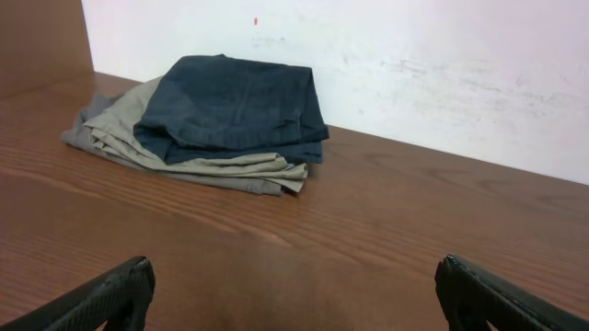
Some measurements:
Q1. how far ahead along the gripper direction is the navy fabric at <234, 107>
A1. 0.354 m

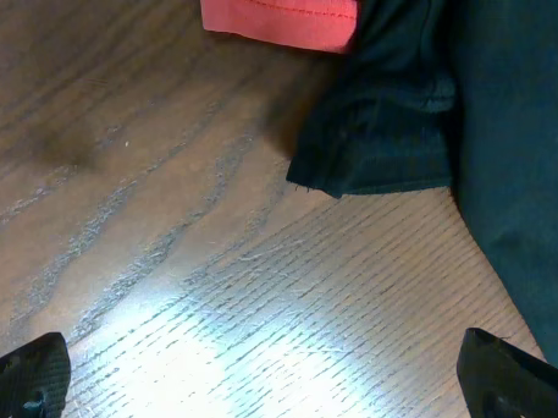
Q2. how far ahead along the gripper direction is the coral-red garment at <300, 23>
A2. 0.085 m

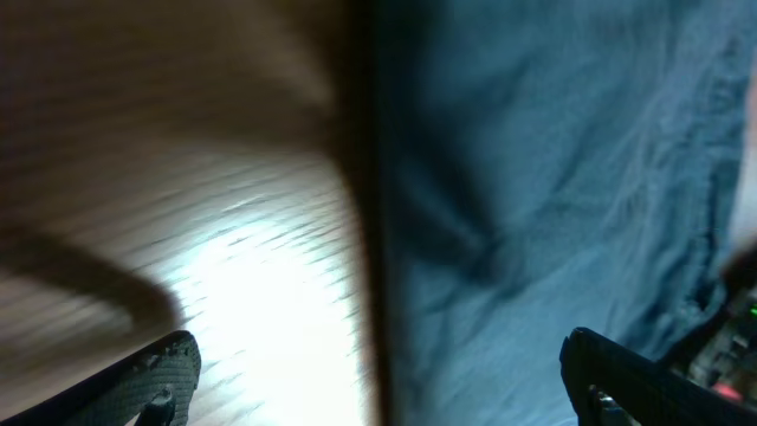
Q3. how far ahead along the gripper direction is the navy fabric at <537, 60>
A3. 0.081 m

